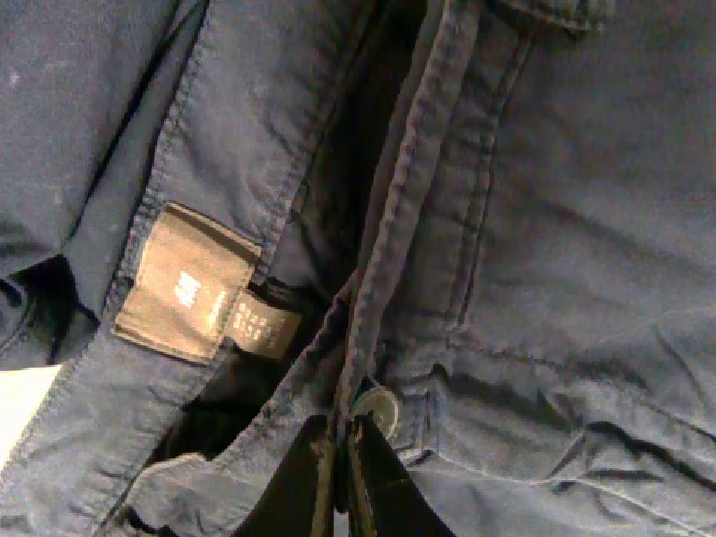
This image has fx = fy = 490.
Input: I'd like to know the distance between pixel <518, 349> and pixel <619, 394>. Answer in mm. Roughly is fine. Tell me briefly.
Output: Pixel <518, 349> and pixel <619, 394> sit about 39 millimetres from each other.
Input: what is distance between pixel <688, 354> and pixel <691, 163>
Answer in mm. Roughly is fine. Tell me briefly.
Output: In the real scene, pixel <688, 354> and pixel <691, 163> are separated by 62 millimetres, point to point.
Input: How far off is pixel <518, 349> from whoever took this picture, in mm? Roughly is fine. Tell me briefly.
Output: From the lens, pixel <518, 349> is about 157 millimetres away.
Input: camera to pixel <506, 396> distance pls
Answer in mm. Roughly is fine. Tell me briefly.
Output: The range from the camera to pixel <506, 396> is 160 millimetres.
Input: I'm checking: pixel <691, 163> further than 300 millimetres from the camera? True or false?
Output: False
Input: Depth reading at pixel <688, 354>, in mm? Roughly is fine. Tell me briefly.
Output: The camera sees pixel <688, 354> at a depth of 160 millimetres.
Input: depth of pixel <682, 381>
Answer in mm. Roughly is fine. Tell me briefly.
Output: From the viewpoint of this photo, pixel <682, 381> is 162 millimetres away.
